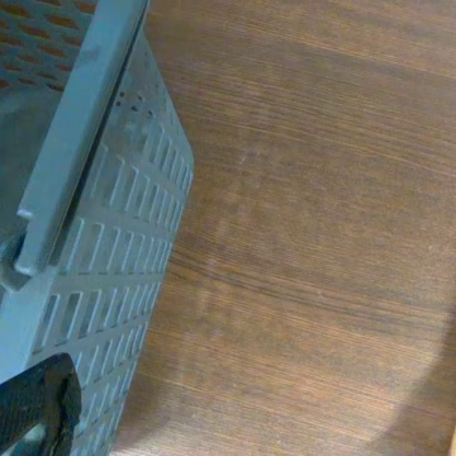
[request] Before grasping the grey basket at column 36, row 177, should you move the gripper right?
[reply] no
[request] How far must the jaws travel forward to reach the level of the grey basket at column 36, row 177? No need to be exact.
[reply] about 7 centimetres
